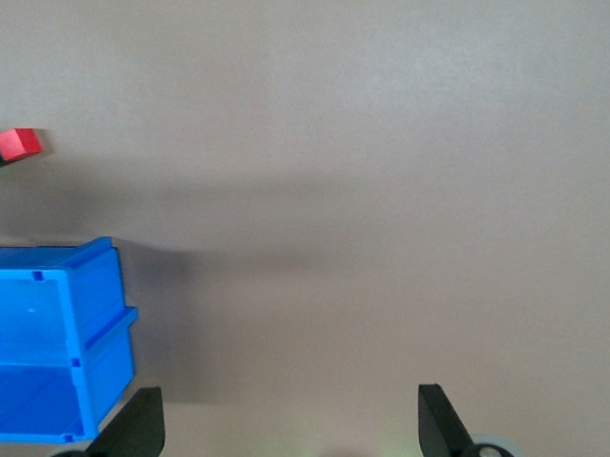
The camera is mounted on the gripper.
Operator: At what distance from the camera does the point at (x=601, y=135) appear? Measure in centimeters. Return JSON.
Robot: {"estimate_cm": 54.1}
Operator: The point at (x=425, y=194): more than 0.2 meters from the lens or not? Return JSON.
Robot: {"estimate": true}
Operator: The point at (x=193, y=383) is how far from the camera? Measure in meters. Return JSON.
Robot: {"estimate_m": 0.710}
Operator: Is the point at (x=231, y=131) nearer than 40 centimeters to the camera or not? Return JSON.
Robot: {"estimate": false}
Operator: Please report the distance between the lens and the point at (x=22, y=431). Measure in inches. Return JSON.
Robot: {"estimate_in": 23.3}
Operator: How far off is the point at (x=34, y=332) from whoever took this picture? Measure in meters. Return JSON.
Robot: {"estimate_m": 0.716}
